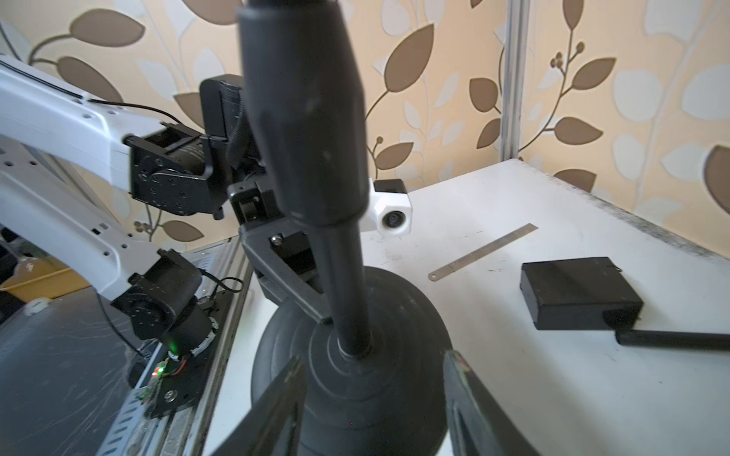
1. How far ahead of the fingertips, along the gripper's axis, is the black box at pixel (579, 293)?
6.8 inches
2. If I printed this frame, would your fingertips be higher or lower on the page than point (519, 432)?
Higher
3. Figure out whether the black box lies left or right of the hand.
Right
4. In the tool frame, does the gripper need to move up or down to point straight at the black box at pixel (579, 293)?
Down
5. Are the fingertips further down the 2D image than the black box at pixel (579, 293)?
Yes
